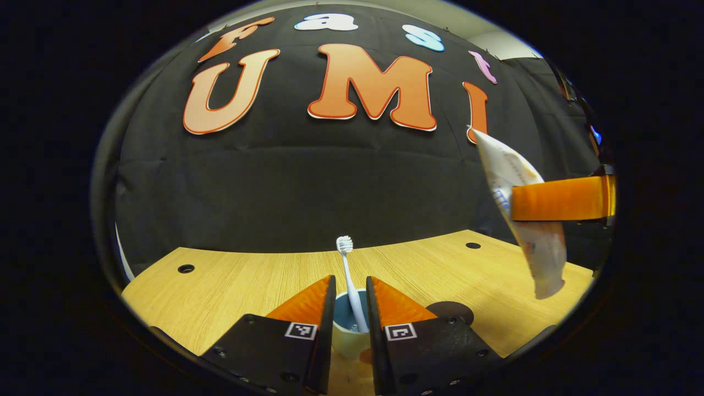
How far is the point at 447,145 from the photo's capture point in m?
0.499

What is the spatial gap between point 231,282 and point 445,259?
563 millimetres

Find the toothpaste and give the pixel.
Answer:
(541, 252)

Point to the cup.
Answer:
(348,330)

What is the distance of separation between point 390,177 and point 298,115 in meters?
0.313

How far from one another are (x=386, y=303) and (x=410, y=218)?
18.81 inches

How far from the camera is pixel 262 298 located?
0.266 metres

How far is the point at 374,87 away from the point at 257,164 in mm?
400

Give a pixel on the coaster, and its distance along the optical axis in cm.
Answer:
[453,311], 21.7 cm

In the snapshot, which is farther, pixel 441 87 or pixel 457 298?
pixel 441 87

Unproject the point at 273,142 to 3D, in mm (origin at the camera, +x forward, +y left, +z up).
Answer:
(388, 196, 169)

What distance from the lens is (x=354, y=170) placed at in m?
0.456

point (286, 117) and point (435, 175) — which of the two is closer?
point (286, 117)

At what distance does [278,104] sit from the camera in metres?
0.359

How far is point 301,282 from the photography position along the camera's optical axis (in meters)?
0.344

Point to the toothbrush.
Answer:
(348,274)

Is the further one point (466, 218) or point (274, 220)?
point (466, 218)

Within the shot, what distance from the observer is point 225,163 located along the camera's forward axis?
371mm

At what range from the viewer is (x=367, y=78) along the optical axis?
38.1 cm

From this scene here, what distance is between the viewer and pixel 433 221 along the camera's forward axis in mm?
571

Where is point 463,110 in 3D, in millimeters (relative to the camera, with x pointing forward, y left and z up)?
(473, -420, 388)
